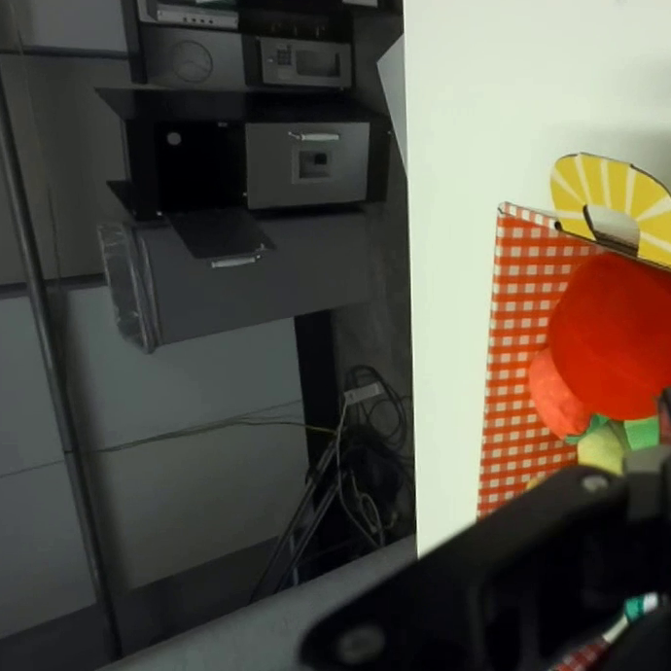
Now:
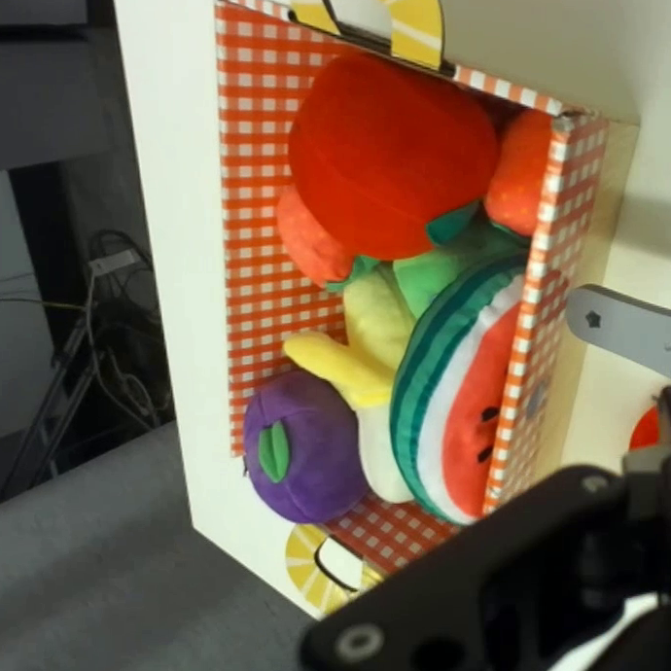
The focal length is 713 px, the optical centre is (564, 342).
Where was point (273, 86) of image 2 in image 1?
[534, 274]
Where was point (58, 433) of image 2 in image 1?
[303, 542]
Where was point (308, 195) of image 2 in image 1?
[560, 363]
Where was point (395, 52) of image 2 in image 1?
[641, 254]
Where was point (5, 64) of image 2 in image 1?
[305, 235]
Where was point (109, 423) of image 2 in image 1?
[343, 537]
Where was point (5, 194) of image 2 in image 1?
[290, 335]
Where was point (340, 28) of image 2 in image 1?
[596, 235]
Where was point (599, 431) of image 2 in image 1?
out of view
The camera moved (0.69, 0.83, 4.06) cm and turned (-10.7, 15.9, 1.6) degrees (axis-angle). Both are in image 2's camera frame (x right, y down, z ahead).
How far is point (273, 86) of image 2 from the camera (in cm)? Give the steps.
Same point in image 1: (534, 274)
Lens distortion: small
With the camera's turn undone = (534, 274) rotated by (10.7, -15.9, -1.6) degrees = (318, 131)
Disparity in x = 318 - 273 = 45 px
Pixels from centre = 318 - 564 = -246 px
Depth = (focal length * move right - pixels from centre * move ahead) / disparity = (713 * 0.69 - (-246) * 4.06) / 45 = (491.97 - (-998.76)) / 45 = 1490.73 / 45 = 33.1 cm
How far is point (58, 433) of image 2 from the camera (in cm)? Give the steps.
Same point in image 1: (303, 542)
Lens distortion: small
With the camera's turn undone = (303, 542) rotated by (10.7, -15.9, -1.6) degrees = (67, 434)
Disparity in x = 67 - 58 = 9 px, too small to triangulate
Estimated depth ~ 304.0 cm
